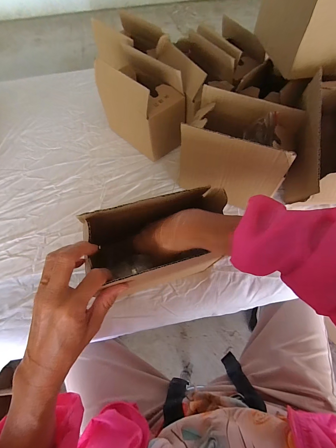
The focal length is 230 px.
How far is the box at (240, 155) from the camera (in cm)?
40.3
